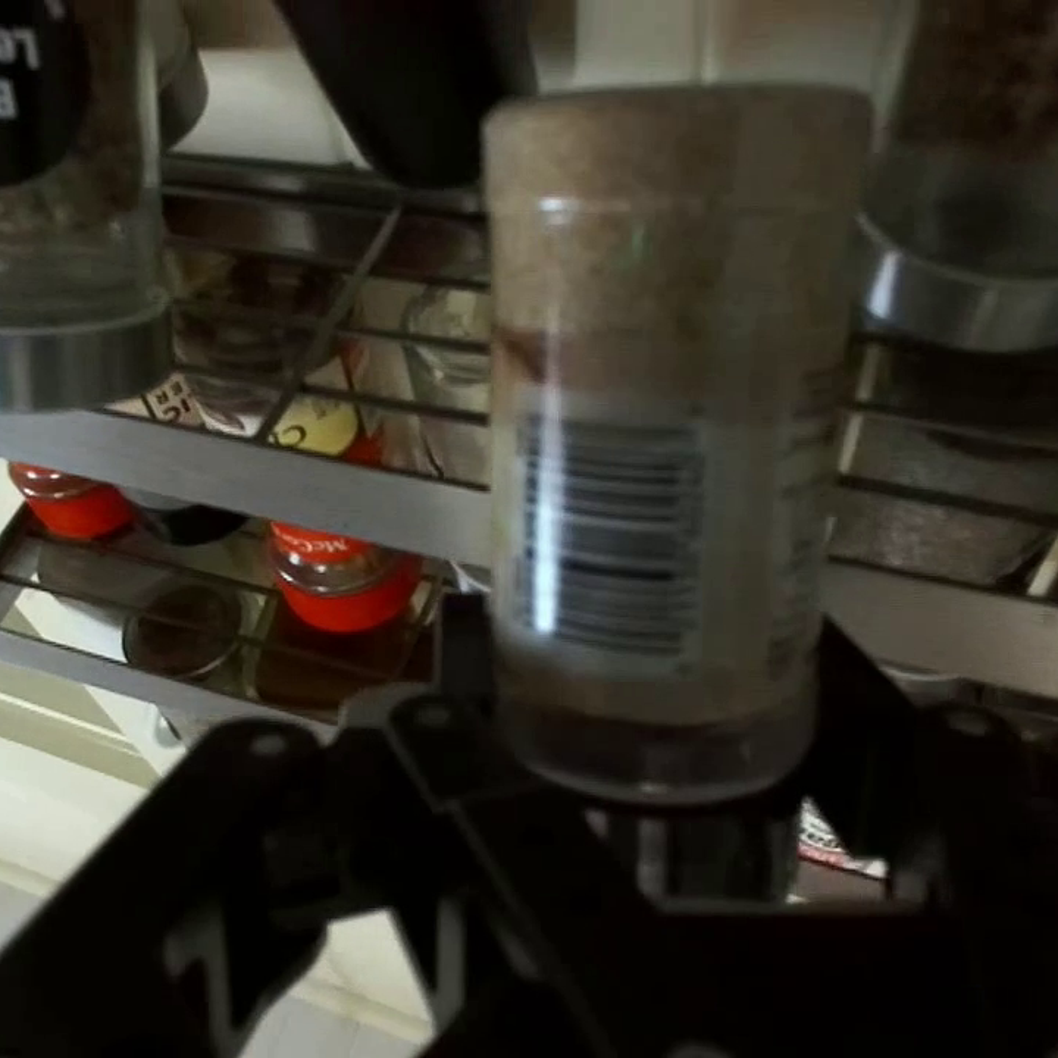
the barcoded jar at x=672, y=193 major axis length (centimeters) = 7.9
farther item, the silver-lidded jar at x=5, y=108 vs the barcoded jar at x=672, y=193 = silver-lidded jar
the pale barcode label at x=606, y=556 physical width (centimeters) = 2.1
the barcoded jar at x=672, y=193 grip opening (centimeters) = 3.8
